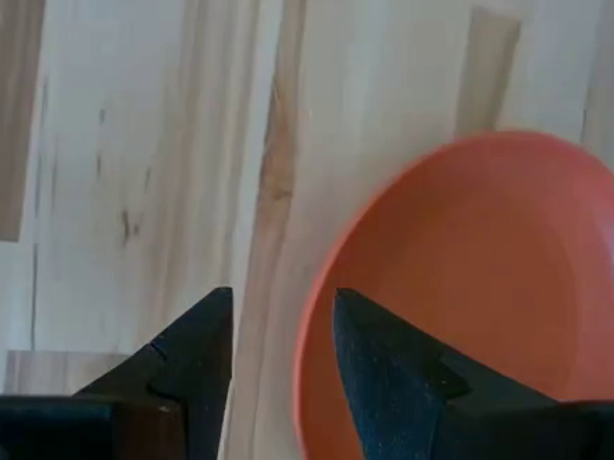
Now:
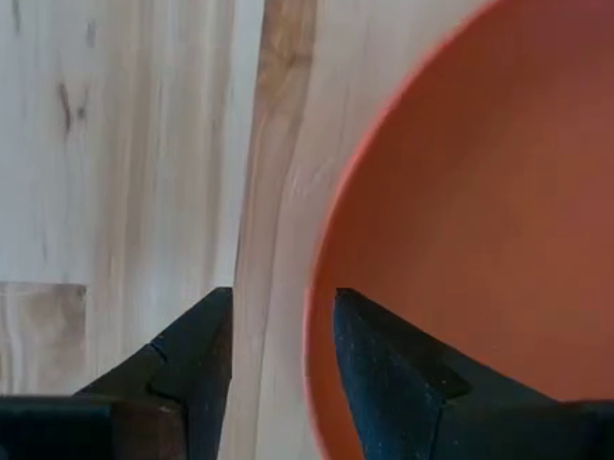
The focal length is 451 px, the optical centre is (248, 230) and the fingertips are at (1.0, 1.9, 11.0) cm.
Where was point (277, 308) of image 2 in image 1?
[268, 368]
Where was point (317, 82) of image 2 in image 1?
[295, 210]
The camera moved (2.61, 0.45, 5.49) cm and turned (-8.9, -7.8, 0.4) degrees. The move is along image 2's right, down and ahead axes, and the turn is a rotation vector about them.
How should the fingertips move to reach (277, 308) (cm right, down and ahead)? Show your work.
In image 1: (268, 368)
Lens distortion: small
Corrected for the turn = (268, 368) rotated by (8.9, 7.8, -0.4) degrees = (329, 295)
Parallax in x = 329 - 277 = 52 px
Pixels from centre = 329 - 248 = 81 px
Depth = (focal length × move right - pixels from centre × move ahead) / parallax = (451 × 2.61 - 81 × 5.49) / 52 = (1177.11 - 444.69) / 52 = 732.42 / 52 = 14.1 cm
Right of the camera = (x - centre x) × depth / focal length = (277 - 248) × 14.1 / 451 = 0.9 cm
Down from the camera = (y - centre y) × depth / focal length = (308 - 230) × 14.1 / 451 = 2.4 cm
From the fingertips = (right, down, depth) - fingertips = (0.9, 2.4, 14.1) - (1.0, 1.9, 11.0) = (-0.1, 0.5, 3.1) cm
Is that point where the fingertips would close? no
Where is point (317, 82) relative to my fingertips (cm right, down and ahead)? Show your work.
In image 1: (295, 210)
Lens distortion: small
Corrected for the turn = (295, 210) rotated by (8.9, 7.8, -0.4) degrees = (360, 137)
Parallax in y = 137 - 82 = 55 px
Pixels from centre = 137 - 230 = -93 px
Depth = (focal length × move down - pixels from centre × move ahead) / parallax = (451 × 0.45 - (-93) × 5.49) / 55 = (202.95 - (-510.57)) / 55 = 713.52 / 55 = 13.0 cm
Right of the camera = (x - centre x) × depth / focal length = (317 - 248) × 13.0 / 451 = 2.0 cm
Down from the camera = (y - centre y) × depth / focal length = (82 - 230) × 13.0 / 451 = -4.3 cm
From the fingertips = (right, down, depth) - fingertips = (2.0, -4.3, 13.0) - (1.0, 1.9, 11.0) = (1.0, -6.2, 2.0) cm
Is that point where the fingertips would close? no
